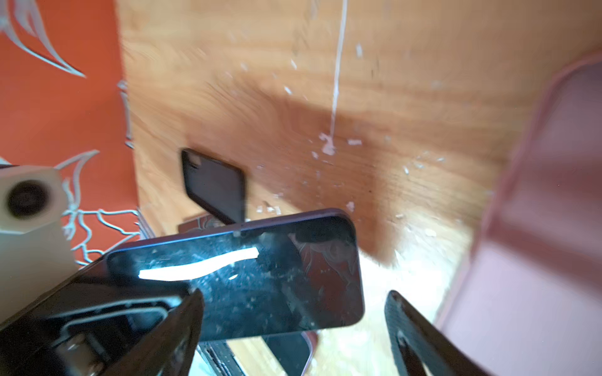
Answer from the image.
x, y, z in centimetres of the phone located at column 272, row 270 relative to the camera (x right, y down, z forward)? (-1.2, 4.6, 11.7)
